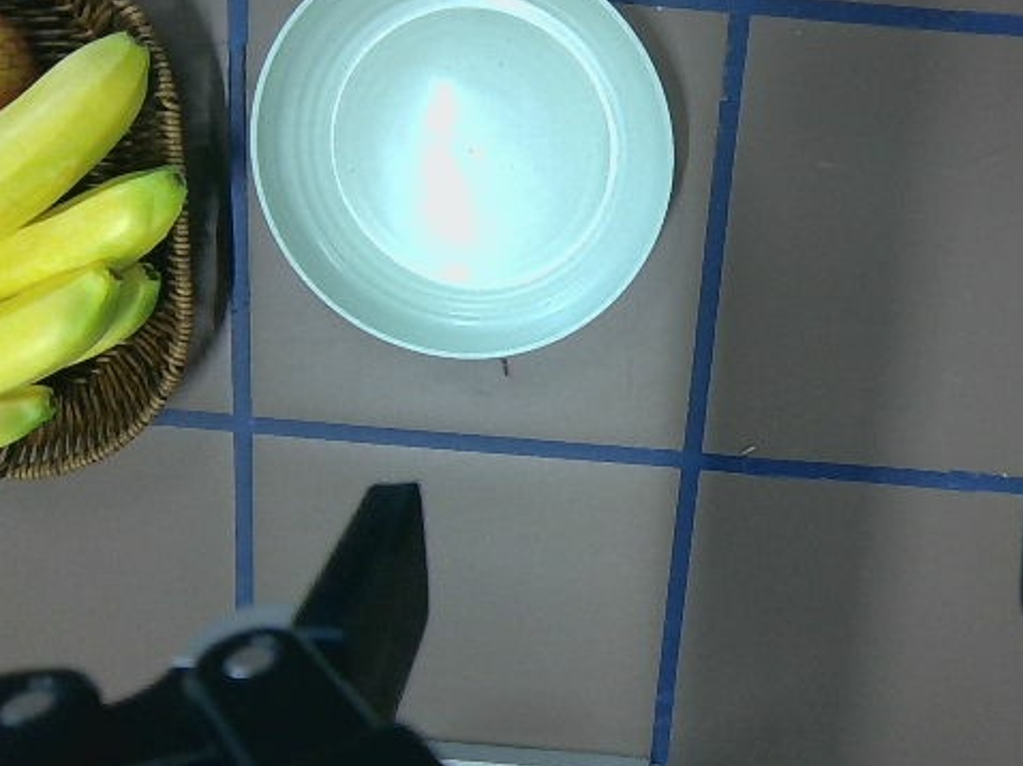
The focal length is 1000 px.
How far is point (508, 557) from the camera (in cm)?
54.5
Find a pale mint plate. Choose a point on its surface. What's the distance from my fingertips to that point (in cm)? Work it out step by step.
Where the fingertips would meet: pixel (722, 500), depth ≈ 15.9 cm
Pale mint plate: pixel (459, 138), depth ≈ 48.0 cm
Ahead = object depth - fingertip depth = 48.0 - 15.9 = 32.1 cm
Right of the fingertips ≈ -10.3 cm
Down from the fingertips ≈ -9.6 cm
Total distance = sqrt(ahead^2 + right^2 + down^2) = sqrt(32.1^2 + (-10.3)^2 + (-9.6)^2) = 35.1 cm
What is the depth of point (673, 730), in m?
0.57
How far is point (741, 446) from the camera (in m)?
0.53
